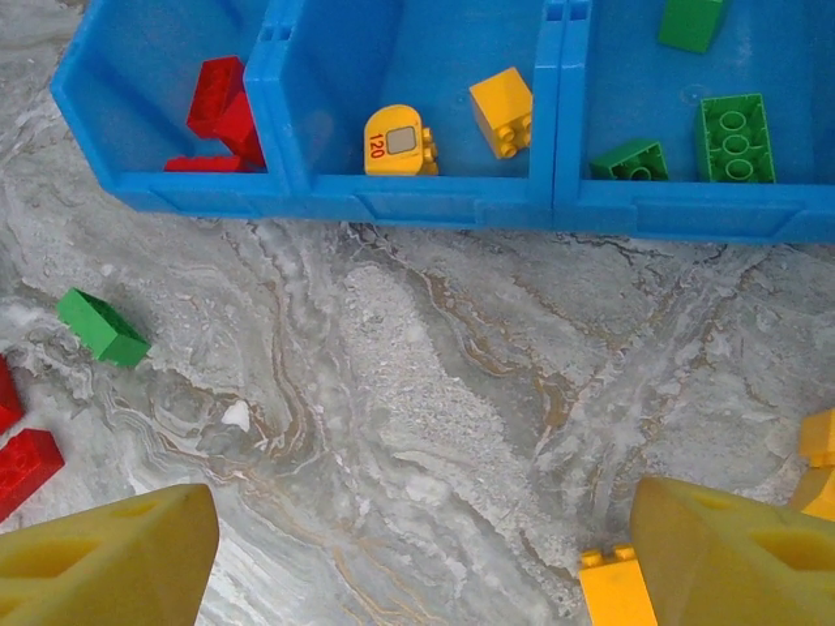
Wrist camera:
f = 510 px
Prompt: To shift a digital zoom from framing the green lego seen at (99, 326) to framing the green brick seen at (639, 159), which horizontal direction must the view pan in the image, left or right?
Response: right

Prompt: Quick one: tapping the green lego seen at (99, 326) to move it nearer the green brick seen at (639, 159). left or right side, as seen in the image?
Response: left

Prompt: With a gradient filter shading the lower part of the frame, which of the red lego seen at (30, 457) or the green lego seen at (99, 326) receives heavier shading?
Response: the red lego

